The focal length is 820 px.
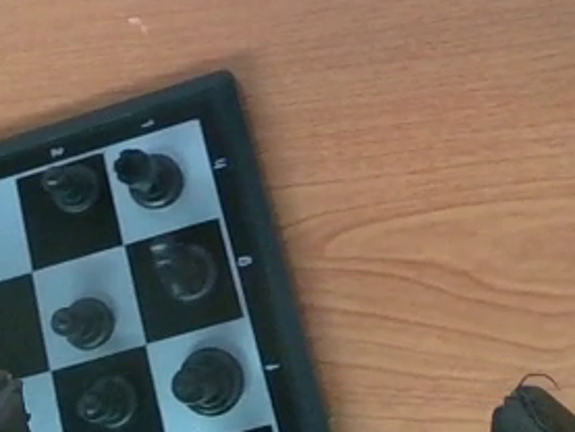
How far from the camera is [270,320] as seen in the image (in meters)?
0.247

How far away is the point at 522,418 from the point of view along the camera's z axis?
0.283ft

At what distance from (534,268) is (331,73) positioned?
0.090 meters

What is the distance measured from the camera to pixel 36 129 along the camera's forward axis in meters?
0.267

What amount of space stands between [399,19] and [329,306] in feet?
0.322

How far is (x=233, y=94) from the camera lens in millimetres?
260

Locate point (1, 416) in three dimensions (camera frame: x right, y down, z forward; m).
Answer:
(-0.030, 0.021, 0.085)

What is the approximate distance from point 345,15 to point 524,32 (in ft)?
0.194

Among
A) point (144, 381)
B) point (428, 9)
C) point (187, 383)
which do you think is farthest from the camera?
point (428, 9)

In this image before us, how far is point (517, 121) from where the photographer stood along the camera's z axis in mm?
262

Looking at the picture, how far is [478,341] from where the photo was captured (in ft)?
0.835

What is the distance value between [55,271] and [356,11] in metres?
0.132

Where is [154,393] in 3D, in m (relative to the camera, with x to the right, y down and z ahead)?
(-0.040, 0.053, 0.248)

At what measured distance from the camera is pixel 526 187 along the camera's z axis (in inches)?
10.19

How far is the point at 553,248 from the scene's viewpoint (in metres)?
0.255

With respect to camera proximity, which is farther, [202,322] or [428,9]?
[428,9]

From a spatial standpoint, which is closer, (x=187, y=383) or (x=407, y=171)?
(x=187, y=383)

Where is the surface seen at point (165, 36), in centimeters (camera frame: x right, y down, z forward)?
(-4.3, -6.4, 28.2)

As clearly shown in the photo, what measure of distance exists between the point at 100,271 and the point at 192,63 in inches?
3.08

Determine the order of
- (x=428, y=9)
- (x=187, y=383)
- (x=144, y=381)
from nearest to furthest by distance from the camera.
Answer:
(x=187, y=383)
(x=144, y=381)
(x=428, y=9)

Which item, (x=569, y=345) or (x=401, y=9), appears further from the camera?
(x=401, y=9)

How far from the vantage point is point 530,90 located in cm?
26.3

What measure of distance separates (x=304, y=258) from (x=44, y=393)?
0.298 feet
